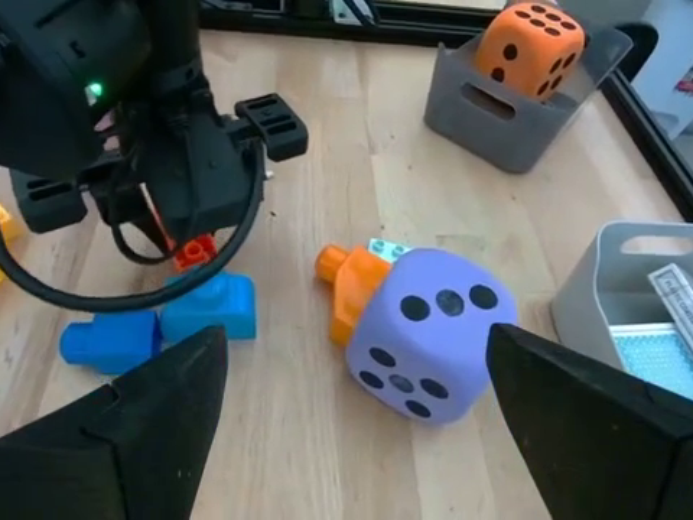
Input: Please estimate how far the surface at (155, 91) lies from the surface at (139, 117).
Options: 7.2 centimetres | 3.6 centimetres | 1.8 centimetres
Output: 1.8 centimetres
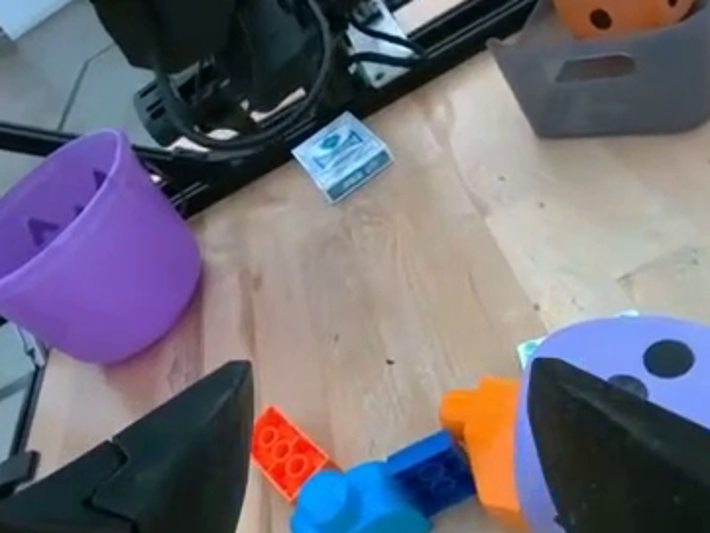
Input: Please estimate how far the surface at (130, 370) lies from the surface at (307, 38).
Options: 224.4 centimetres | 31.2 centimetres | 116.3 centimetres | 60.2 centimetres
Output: 31.2 centimetres
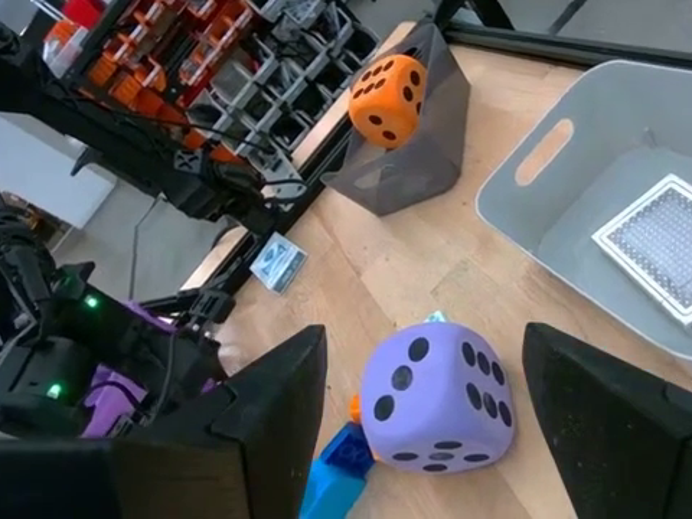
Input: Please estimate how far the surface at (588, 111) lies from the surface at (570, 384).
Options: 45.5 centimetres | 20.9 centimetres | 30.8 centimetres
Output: 30.8 centimetres
